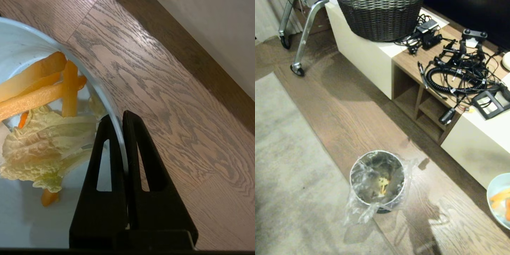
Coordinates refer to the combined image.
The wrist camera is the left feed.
Operator: Which is farther away in this picture, point <70, 144> or point <136, 107>? Answer in a sentence.
Robot: Point <136, 107> is farther.
Operator: What's the depth to the scraps at pixel <16, 131>? Tell me briefly.
Robot: About 12.4 cm from the camera.
Operator: Which has the lower depth value, point <69, 157> or point <230, 47>? Answer in a sentence.
Robot: That would be point <69, 157>.
Operator: Find out if point <109, 16> is farther than 23 cm from the camera
Return a boolean.
Robot: True
Operator: In this picture, how far from the camera is point <6, 32>? Tell me briefly.
Robot: Around 9.4 cm.
Operator: Check whether the distance from the camera to point <184, 99> exceeds 100 cm. Return a boolean.
Robot: False
